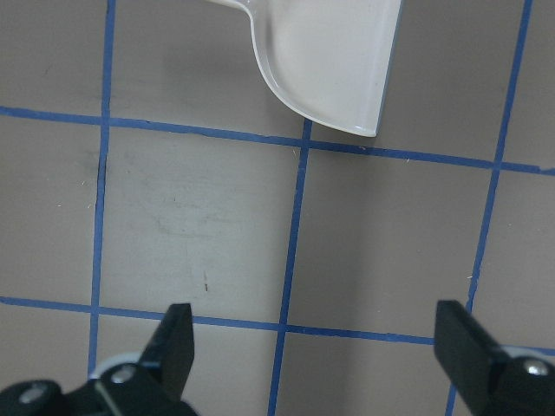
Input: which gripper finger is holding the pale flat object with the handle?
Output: Neither finger is holding it; it's lying on the surface near the top of the view.
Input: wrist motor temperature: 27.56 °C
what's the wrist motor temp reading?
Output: 27.56 °C
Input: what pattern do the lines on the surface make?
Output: A grid of blue lines
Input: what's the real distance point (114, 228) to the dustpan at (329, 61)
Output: 32.8 centimetres.
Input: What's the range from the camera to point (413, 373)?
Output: 54.0 centimetres.
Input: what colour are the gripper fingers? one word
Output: Black
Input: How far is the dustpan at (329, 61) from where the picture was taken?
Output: 47.2 centimetres.
